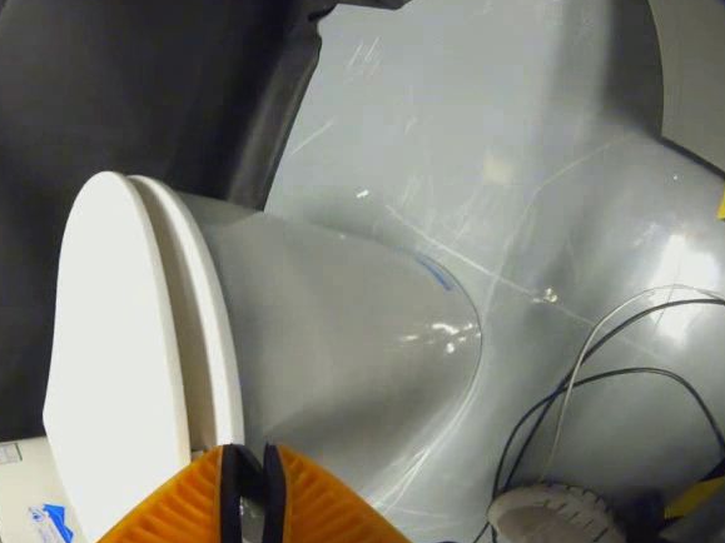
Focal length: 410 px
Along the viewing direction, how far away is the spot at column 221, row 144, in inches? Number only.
25.9

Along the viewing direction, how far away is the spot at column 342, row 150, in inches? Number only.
24.1

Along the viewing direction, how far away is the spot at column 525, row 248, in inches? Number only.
16.4

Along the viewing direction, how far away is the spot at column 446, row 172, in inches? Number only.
19.2

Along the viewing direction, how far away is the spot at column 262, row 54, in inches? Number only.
24.6

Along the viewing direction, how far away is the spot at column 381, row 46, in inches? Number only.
21.6

